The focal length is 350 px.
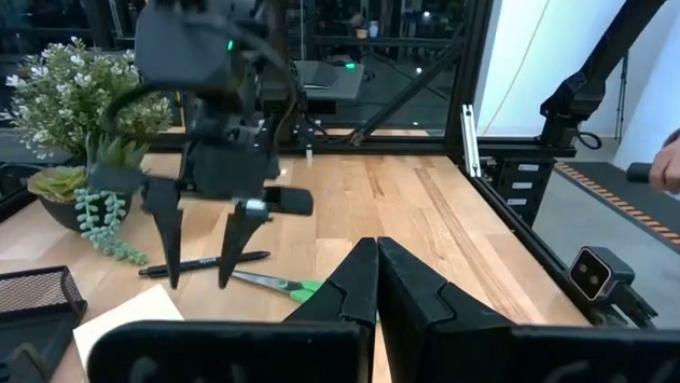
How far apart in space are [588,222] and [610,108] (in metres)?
1.512

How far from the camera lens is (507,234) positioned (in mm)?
489

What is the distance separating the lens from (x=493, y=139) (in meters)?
0.781

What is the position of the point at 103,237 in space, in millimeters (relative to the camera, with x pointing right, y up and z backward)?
(-283, -56, -418)

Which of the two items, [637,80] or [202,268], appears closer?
[202,268]

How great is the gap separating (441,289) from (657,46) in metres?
3.685

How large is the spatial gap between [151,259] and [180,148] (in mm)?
370

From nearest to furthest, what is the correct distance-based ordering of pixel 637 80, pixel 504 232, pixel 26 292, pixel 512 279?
pixel 26 292
pixel 512 279
pixel 504 232
pixel 637 80

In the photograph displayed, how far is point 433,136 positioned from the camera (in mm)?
795

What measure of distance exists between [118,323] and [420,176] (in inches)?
20.27

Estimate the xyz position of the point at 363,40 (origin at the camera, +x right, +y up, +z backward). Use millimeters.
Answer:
(232, 1476, -3414)

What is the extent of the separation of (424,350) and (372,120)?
0.685 m

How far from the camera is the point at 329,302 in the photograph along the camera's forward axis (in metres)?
0.064

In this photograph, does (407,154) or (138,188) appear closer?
(138,188)

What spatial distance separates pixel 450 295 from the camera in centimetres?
6.7

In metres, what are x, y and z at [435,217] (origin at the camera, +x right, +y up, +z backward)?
(0.145, -0.039, -0.525)

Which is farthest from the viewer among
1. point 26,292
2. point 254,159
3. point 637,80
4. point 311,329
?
point 637,80

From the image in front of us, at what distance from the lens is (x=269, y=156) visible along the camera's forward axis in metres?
0.276

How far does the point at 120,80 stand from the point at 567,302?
61.2 centimetres

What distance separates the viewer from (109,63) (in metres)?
0.461

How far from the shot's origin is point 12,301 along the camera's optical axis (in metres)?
0.332

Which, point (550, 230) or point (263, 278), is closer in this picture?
point (263, 278)

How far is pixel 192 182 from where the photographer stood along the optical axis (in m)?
0.289
